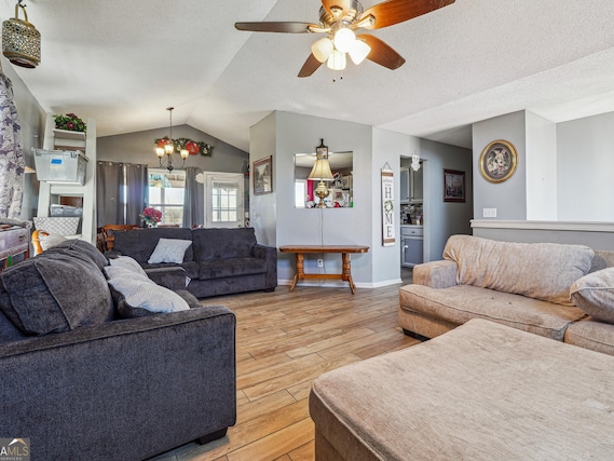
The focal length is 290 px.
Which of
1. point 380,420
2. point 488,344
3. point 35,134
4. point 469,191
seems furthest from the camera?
point 469,191

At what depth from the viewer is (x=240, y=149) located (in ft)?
22.6

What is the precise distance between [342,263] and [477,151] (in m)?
2.46

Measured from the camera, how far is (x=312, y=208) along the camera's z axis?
4.28m

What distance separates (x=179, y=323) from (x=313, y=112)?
3665 millimetres

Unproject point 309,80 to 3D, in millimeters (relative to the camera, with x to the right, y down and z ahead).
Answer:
(23, -1693, 3274)

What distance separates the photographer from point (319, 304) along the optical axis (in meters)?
3.34

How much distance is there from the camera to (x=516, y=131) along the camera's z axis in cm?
364

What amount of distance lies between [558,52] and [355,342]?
2.93m

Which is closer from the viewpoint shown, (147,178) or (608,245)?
(608,245)

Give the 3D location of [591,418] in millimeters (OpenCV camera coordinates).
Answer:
(742, 490, 757)

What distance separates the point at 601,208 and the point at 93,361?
214 inches

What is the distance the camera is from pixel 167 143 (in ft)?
17.4

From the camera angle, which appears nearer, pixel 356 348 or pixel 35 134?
pixel 356 348

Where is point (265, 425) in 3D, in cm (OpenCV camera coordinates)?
(-20, 94, 140)

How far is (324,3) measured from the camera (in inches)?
63.5

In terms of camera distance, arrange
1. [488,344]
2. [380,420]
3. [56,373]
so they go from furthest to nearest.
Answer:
1. [488,344]
2. [56,373]
3. [380,420]

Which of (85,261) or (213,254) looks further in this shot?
(213,254)

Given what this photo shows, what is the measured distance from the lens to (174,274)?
7.81 feet

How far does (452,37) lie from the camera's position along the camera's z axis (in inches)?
93.9

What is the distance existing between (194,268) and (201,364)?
8.24 feet

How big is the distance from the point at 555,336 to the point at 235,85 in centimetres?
404

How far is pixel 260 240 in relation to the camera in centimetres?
471
